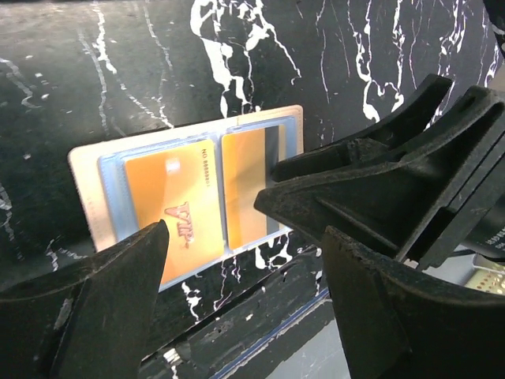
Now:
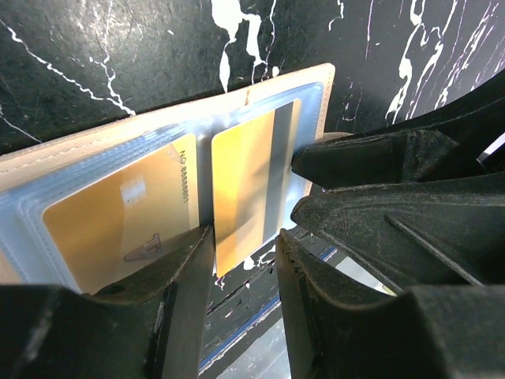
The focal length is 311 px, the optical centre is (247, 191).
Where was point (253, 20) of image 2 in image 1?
[238, 79]
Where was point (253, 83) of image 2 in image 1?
[243, 114]
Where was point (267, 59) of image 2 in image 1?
[251, 101]
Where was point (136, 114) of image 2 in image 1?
[174, 127]
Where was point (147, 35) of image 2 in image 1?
[179, 86]
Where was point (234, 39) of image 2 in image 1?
[228, 89]
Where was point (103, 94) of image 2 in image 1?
[157, 115]
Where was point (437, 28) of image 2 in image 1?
[390, 83]
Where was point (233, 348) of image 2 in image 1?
[257, 359]
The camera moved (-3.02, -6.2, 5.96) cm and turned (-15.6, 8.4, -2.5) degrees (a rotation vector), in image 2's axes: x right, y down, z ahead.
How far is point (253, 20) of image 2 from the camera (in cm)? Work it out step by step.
Match in image 1: (238, 79)
Lens distortion: small
Without the rotation = (238, 79) rotated by (15.6, -8.4, 2.5) degrees = (194, -34)
Parallax in x = 194 - 253 = -59 px
Pixels from centre = 194 - 247 = -53 px
Depth = (focal length · move right - pixels from centre · move ahead) / parallax = (311 · (-3.02) - (-53) · 5.96) / (-59) = (-939.22 - (-315.88)) / (-59) = -623.34 / (-59) = 10.6 cm
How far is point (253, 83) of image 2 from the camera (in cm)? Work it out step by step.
Match in image 1: (243, 114)
Lens distortion: small
Without the rotation = (243, 114) rotated by (15.6, -8.4, 2.5) degrees = (199, 12)
Parallax in y = 12 - 83 = -71 px
Pixels from centre = 12 - 191 = -179 px
Depth = (focal length · move down - pixels from centre · move ahead) / parallax = (311 · (-6.2) - (-179) · 5.96) / (-71) = (-1928.2 - (-1066.84)) / (-71) = -861.36 / (-71) = 12.1 cm
